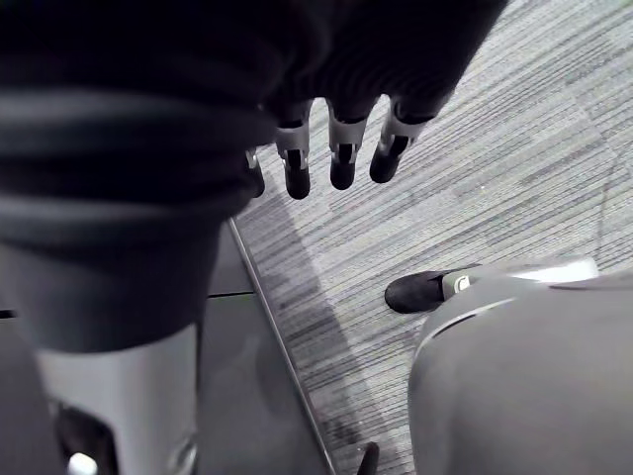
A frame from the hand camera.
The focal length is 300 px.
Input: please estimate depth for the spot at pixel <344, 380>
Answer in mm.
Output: 646
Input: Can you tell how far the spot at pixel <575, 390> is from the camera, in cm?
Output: 8.5
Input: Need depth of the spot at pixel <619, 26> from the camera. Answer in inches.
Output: 20.5
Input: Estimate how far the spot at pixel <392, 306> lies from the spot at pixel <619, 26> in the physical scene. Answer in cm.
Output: 66.8
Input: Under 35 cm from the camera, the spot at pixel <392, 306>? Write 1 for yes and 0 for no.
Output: 0
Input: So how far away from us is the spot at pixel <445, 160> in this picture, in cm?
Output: 60.6
